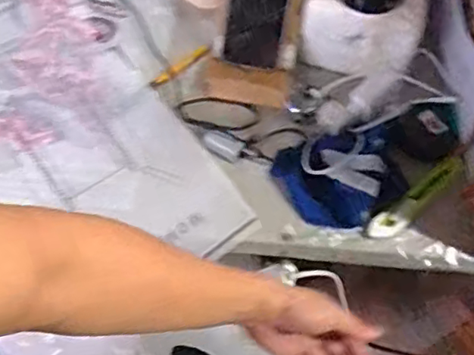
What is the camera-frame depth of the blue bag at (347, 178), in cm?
69.4
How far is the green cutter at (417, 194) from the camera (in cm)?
69.0
